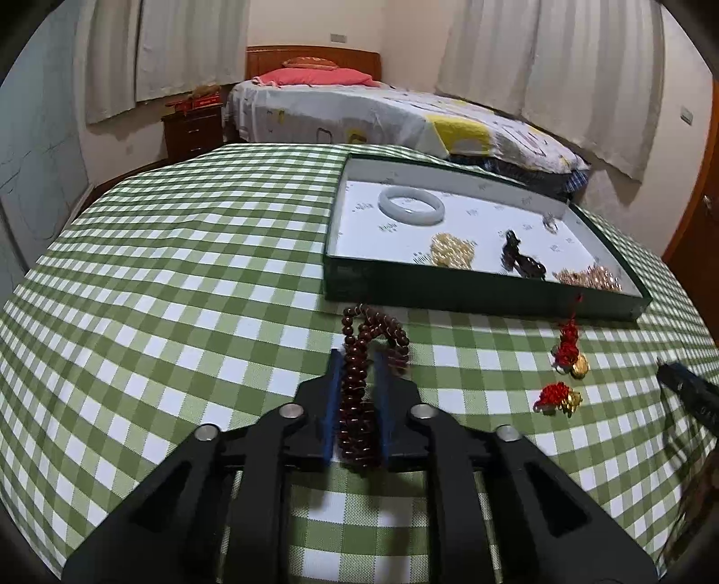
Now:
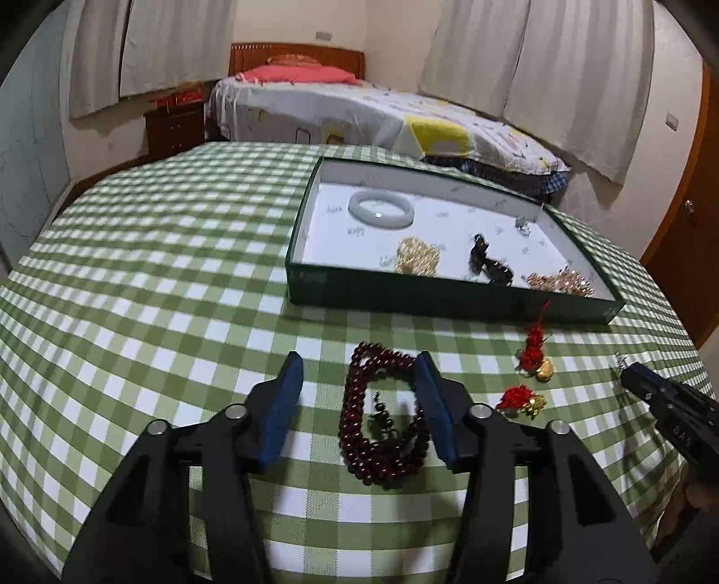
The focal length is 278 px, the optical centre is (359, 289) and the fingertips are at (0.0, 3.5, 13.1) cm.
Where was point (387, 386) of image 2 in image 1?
[429, 384]
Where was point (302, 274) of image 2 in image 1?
[339, 269]
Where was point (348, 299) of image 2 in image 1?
[385, 294]
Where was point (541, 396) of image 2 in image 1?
[577, 393]
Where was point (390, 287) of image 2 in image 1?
[429, 281]
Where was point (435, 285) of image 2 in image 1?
[472, 279]
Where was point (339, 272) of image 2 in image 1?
[379, 265]
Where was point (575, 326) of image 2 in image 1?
[606, 323]
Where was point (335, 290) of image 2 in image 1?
[372, 285]
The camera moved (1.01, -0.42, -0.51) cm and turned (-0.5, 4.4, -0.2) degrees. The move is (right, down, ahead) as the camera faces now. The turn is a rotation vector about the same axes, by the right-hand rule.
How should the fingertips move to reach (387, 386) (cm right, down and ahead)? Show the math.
Match in image 1: (429, 384)
Lens distortion: too large to triangulate
Estimated depth: about 14.6 cm
Right of the camera: about 1.5 cm
Down from the camera: about 5.3 cm
Offset = (right, down, depth) - fingertips = (1.5, 5.3, 14.6) - (0.0, 3.5, 13.1) = (1.5, 1.8, 1.5) cm
Between the fingers? no
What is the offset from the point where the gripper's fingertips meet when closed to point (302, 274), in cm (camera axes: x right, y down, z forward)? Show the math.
Match in image 1: (339, 269)
Lens distortion: too large to triangulate
Estimated depth: about 15.8 cm
Right of the camera = (x - centre x) * depth / focal length = (302 - 359) * 15.8 / 278 = -3.2 cm
Down from the camera = (y - centre y) * depth / focal length = (274 - 289) * 15.8 / 278 = -0.9 cm
Offset = (right, down, depth) - fingertips = (-3.2, -0.9, 15.8) - (0.0, 3.5, 13.1) = (-3.2, -4.4, 2.7) cm
Between the fingers? no
